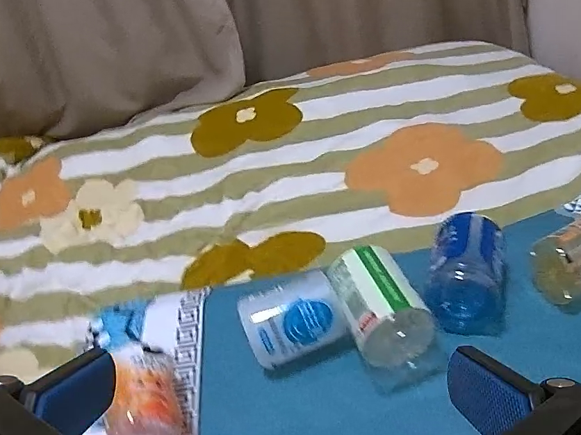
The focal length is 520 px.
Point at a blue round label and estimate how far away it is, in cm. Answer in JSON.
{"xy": [308, 318], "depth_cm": 39.1}
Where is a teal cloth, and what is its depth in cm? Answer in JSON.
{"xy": [312, 428], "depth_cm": 36.9}
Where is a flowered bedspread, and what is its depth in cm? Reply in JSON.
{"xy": [30, 234], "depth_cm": 104.1}
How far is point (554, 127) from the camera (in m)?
0.884
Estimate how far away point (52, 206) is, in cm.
111.0
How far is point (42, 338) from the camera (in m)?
0.785
